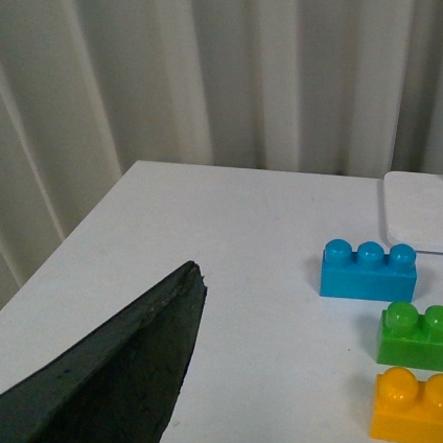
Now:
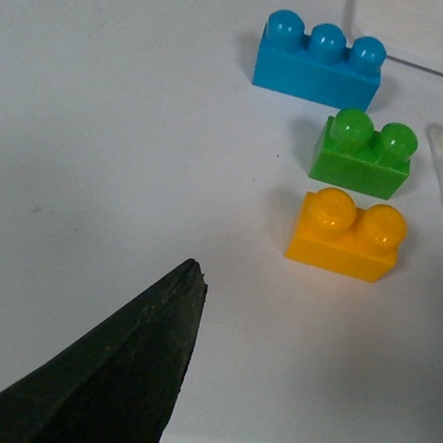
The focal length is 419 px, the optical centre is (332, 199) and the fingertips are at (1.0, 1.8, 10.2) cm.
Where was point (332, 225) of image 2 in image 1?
[401, 399]
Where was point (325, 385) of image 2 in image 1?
out of view
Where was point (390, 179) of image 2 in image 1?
out of view
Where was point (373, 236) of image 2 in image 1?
[436, 403]
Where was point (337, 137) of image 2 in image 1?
[392, 325]
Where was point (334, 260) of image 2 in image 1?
[410, 431]
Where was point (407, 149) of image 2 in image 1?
out of view
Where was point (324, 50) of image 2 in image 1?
[369, 261]
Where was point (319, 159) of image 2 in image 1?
[381, 346]
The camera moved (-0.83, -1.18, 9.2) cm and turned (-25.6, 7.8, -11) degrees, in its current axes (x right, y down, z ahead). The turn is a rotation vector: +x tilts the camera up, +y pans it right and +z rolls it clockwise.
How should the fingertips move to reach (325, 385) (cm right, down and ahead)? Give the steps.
Same point in image 1: out of view, so can't triangulate
Depth ≈ 24.2 cm
Right of the camera = (x - centre x) · depth / focal length = (325 - 332) · 24.2 / 419 = -0.4 cm
Down from the camera = (y - centre y) · depth / focal length = (385 - 199) · 24.2 / 419 = 10.7 cm
From the fingertips = (right, down, depth) - fingertips = (-0.4, 10.7, 24.2) - (1.0, 1.8, 10.2) = (-1.4, 8.9, 14.0) cm
Would closing now pinch that exact spot? no
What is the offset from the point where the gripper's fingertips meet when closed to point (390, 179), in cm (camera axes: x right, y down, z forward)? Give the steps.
Same point in image 1: out of view, so can't triangulate
Depth ≈ 29.2 cm
Right of the camera = (x - centre x) · depth / focal length = (390 - 332) · 29.2 / 419 = 4.0 cm
Down from the camera = (y - centre y) · depth / focal length = (179 - 199) · 29.2 / 419 = -1.4 cm
From the fingertips = (right, down, depth) - fingertips = (4.0, -1.4, 29.2) - (1.0, 1.8, 10.2) = (3.0, -3.2, 19.0) cm
Would closing now pinch that exact spot? no
